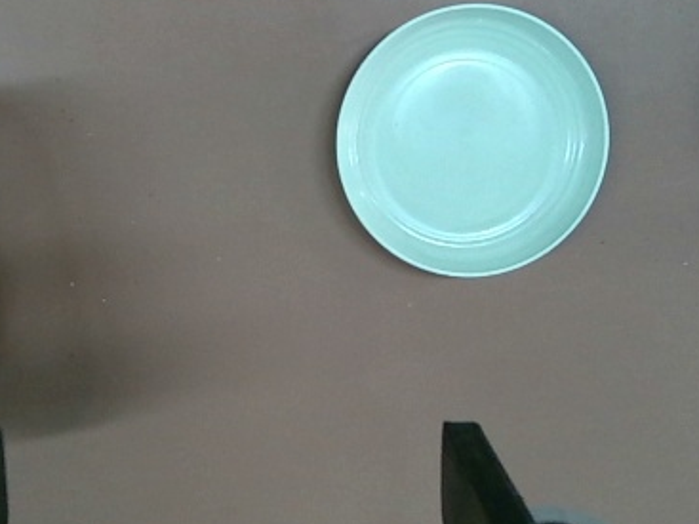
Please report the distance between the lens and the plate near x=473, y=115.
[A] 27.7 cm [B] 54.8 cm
B
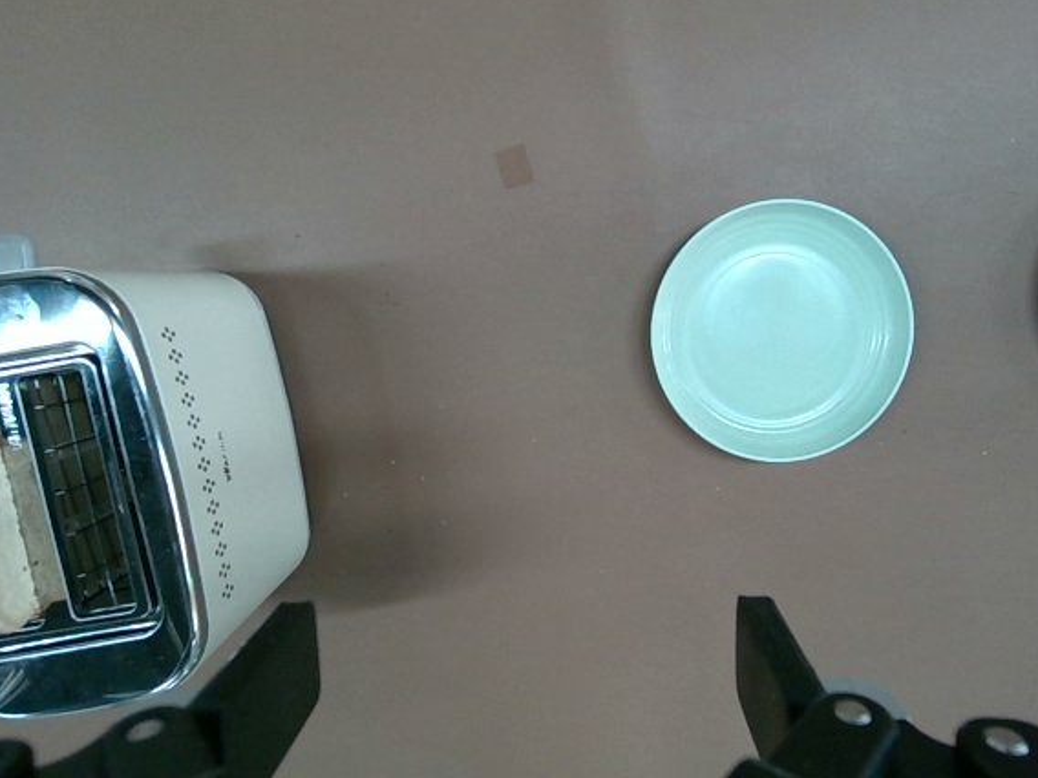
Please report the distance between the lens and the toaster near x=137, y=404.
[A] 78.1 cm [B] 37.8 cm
B
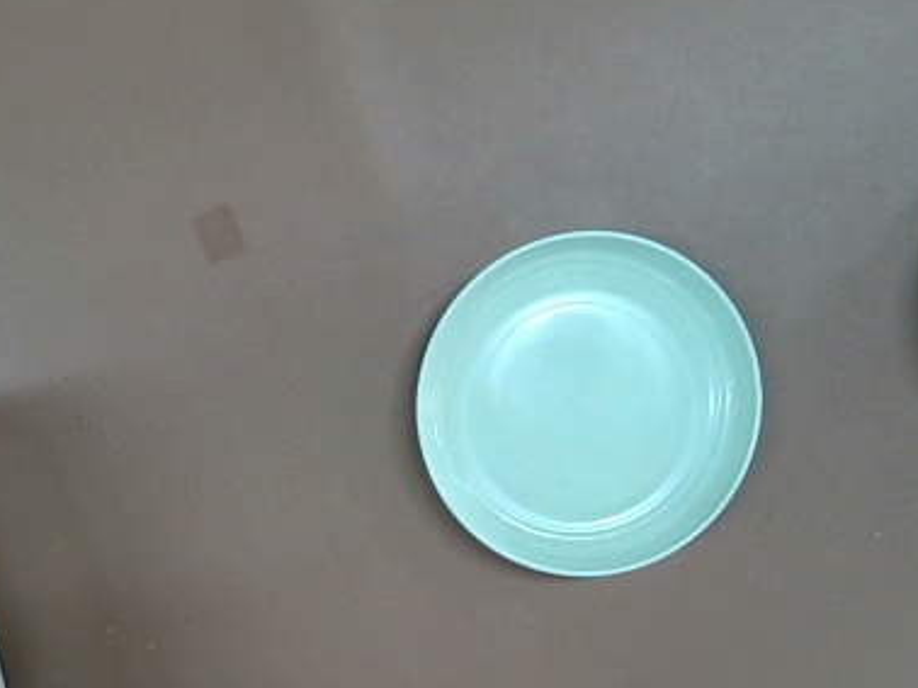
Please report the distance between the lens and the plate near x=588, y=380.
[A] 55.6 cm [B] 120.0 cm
A
